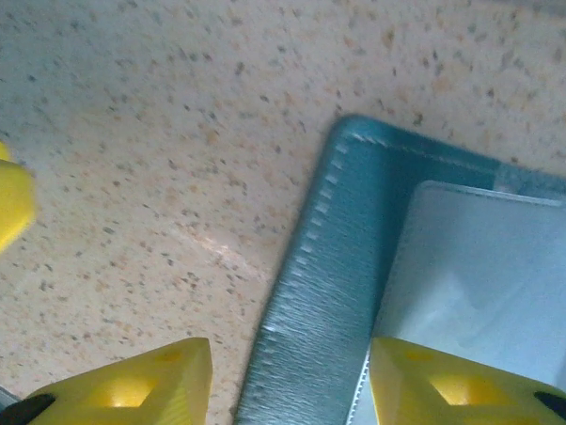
What's the range from the camera to the spot at pixel (170, 359)? Answer: From where the picture was taken, the spot at pixel (170, 359) is about 7.7 cm away.
What's the range from the camera to the spot at pixel (8, 79)? Answer: From where the picture was taken, the spot at pixel (8, 79) is about 14.6 cm away.
What's the range from the camera to the spot at pixel (292, 300)? Answer: From where the picture was taken, the spot at pixel (292, 300) is about 13.2 cm away.
What's the range from the camera to the spot at pixel (312, 16)? Answer: From where the picture was taken, the spot at pixel (312, 16) is about 11.2 cm away.
What's the range from the camera to the spot at pixel (291, 116)? Answer: From where the picture was taken, the spot at pixel (291, 116) is about 12.0 cm away.
What's the range from the camera to the spot at pixel (262, 152)? Answer: From where the picture was taken, the spot at pixel (262, 152) is about 12.5 cm away.
